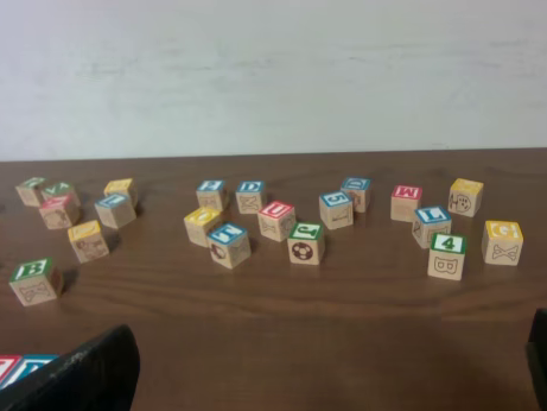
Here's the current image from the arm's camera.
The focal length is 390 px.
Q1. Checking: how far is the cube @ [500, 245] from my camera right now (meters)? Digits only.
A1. 0.354

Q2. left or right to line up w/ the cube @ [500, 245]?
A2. right

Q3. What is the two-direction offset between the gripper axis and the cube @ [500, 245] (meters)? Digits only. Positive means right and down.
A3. (0.161, 0.104)

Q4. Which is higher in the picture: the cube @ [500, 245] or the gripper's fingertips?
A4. the cube @ [500, 245]

